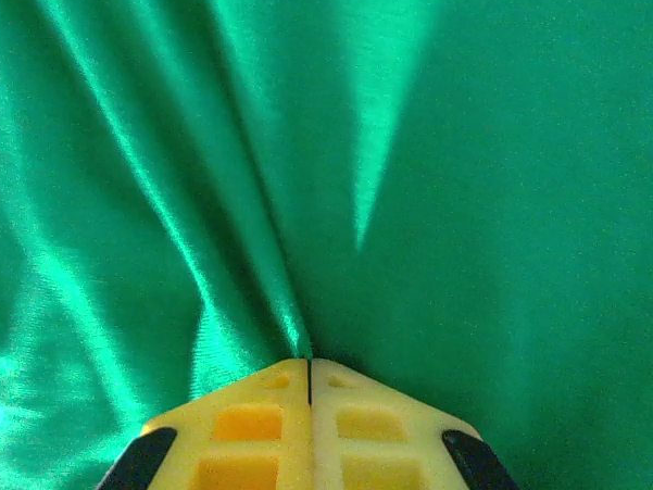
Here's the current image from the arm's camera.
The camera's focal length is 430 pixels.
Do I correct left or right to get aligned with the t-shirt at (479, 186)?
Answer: right
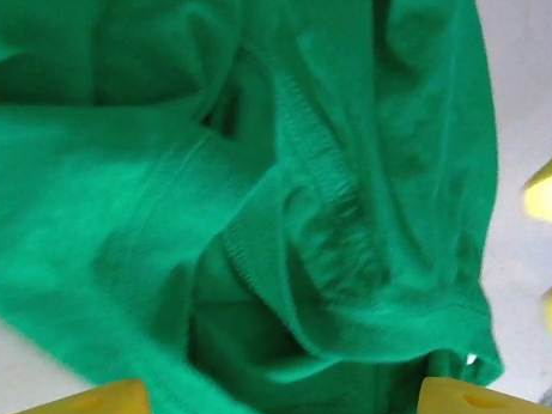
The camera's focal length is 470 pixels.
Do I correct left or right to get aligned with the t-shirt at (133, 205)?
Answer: left
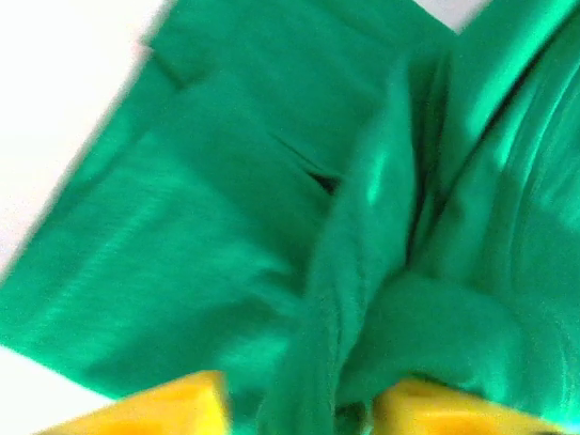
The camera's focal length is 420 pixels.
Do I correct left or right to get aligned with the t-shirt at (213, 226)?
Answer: left
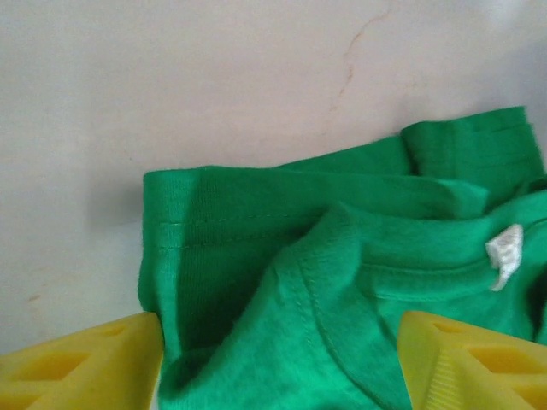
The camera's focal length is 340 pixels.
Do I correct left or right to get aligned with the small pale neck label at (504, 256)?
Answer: right
